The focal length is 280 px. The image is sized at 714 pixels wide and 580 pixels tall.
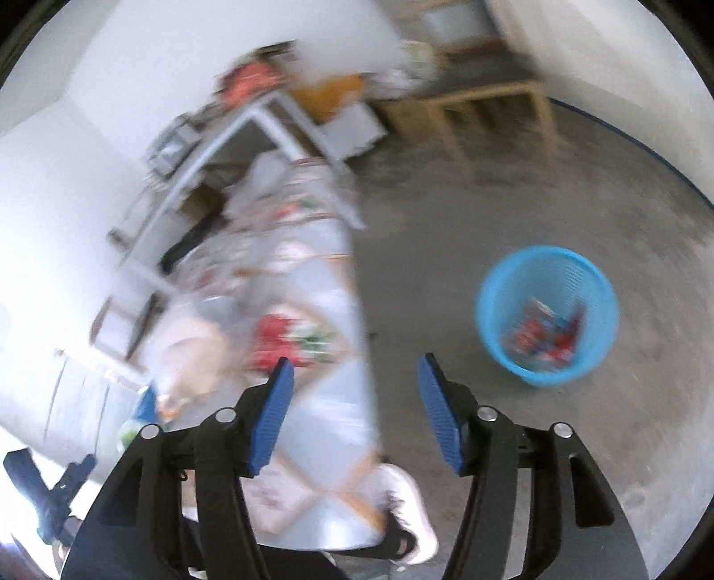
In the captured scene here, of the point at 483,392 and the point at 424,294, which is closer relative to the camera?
the point at 483,392

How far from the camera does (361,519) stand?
0.168 meters

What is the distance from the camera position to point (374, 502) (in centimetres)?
18.9

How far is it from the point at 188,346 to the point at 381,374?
1.835 feet

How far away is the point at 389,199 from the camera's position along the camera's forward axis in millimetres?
1204

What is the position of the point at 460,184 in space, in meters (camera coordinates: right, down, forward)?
(0.428, -0.438, 0.978)

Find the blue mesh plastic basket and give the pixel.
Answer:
(491, 312)

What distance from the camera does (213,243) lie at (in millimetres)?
736

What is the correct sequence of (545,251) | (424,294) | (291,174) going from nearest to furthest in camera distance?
(545,251) → (291,174) → (424,294)

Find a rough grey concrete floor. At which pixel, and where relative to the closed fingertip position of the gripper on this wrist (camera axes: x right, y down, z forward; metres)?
(512, 214), offset (0.513, -0.294, 0.625)

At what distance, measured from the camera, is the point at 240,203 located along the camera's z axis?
4.575ft

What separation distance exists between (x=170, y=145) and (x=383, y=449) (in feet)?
4.315

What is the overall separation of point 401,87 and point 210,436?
1.617 metres

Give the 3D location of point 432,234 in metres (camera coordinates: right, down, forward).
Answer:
(0.278, -0.210, 0.925)

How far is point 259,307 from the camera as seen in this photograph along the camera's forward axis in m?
0.323

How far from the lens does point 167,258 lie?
1.349m

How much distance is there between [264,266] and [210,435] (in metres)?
0.342

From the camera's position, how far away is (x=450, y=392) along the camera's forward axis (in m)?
0.085

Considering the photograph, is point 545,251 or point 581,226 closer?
point 545,251
